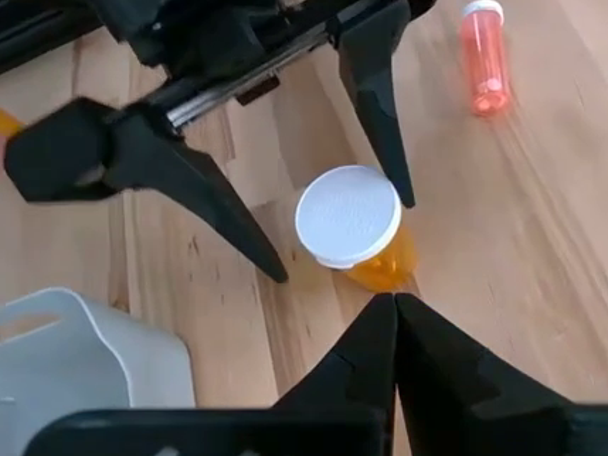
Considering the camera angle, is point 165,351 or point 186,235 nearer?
point 165,351

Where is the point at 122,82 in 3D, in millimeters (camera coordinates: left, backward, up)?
(140, -376, 113)

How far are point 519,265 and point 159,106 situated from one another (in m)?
0.179

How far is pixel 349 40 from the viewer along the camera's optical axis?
0.612 feet

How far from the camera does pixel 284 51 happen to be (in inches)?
7.46

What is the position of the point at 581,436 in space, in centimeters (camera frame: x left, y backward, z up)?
(-2.1, -3.3, -1.6)

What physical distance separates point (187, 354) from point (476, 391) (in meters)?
0.235

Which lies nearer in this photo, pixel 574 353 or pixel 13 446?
pixel 574 353

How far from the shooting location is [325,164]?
0.282m

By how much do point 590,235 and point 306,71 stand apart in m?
0.203

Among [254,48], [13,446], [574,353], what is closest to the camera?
[254,48]

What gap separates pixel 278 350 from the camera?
0.253 metres

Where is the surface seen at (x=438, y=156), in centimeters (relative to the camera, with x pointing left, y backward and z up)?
(-7.7, -25.6, 4.1)

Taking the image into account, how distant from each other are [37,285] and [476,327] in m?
0.290

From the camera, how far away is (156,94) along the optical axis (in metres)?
0.179

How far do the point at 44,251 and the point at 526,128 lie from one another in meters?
0.328

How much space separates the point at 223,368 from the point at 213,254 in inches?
2.73

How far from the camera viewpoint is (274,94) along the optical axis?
1.036 feet

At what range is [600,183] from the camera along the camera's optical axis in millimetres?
217

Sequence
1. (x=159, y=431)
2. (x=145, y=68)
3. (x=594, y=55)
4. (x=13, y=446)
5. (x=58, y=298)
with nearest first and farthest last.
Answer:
(x=159, y=431)
(x=58, y=298)
(x=594, y=55)
(x=13, y=446)
(x=145, y=68)

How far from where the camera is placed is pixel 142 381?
22.0 cm

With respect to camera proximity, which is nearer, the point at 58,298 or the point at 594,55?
the point at 58,298

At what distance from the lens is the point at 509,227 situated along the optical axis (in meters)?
0.227
